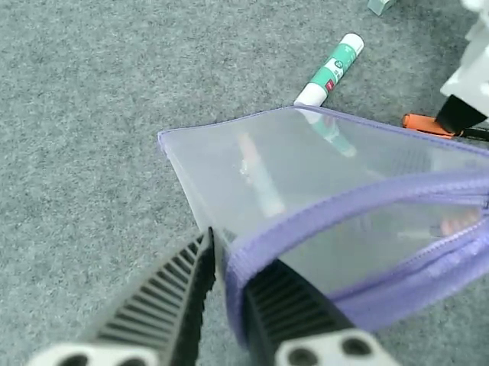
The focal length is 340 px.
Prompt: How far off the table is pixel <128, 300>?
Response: 18.3 cm

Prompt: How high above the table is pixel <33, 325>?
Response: 0.0 cm

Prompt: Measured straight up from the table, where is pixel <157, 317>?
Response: 18.8 cm

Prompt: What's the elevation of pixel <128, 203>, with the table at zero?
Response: 0.0 cm

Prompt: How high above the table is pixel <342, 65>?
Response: 1.5 cm

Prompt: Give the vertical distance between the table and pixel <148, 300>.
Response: 18.3 cm

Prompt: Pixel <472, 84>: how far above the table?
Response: 9.8 cm

